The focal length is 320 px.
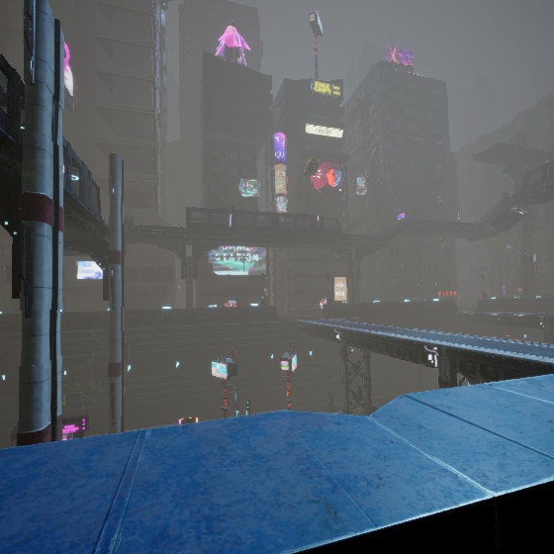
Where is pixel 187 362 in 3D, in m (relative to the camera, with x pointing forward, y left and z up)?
(40.29, 11.30, -10.87)

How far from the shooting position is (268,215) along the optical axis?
4516 cm

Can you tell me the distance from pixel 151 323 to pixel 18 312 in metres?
24.6

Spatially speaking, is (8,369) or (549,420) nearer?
(549,420)

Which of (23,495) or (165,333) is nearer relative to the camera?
(23,495)

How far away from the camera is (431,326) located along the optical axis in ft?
166

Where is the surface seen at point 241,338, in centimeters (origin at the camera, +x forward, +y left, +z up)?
(4213, 464, -826)

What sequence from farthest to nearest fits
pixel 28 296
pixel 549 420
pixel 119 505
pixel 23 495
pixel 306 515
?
1. pixel 28 296
2. pixel 549 420
3. pixel 23 495
4. pixel 119 505
5. pixel 306 515

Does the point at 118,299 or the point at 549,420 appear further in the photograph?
the point at 118,299

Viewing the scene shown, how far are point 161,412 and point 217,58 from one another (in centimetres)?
5638

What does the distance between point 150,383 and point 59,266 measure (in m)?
28.7

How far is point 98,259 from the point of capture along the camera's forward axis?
26672mm

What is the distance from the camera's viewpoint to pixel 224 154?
53062 millimetres

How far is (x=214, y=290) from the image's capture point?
171ft

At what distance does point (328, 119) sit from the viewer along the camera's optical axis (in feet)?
203

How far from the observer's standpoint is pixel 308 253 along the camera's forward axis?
57.1 meters

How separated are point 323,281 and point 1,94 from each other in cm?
4814

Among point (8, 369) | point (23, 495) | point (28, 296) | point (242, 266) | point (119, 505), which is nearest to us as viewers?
point (119, 505)

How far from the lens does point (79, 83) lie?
5359 centimetres

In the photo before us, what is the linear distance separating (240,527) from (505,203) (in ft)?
205

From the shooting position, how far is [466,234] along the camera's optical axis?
191 feet

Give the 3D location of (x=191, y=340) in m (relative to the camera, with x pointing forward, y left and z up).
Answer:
(40.50, 10.84, -8.15)

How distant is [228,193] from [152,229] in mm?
17992
